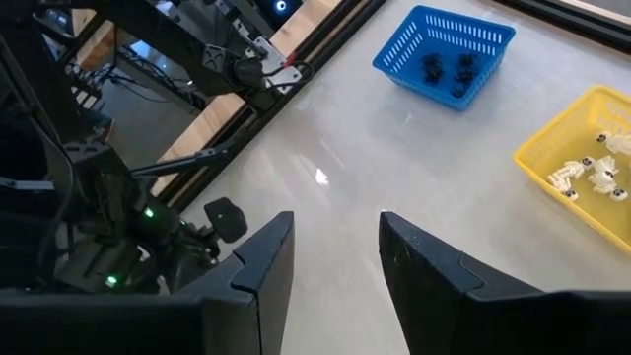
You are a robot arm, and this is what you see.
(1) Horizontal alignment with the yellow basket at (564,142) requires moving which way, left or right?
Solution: right
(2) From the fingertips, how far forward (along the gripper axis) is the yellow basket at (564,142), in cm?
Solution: 25.3
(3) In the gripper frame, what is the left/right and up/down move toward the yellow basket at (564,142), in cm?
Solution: right by 27.0, then down by 3.3
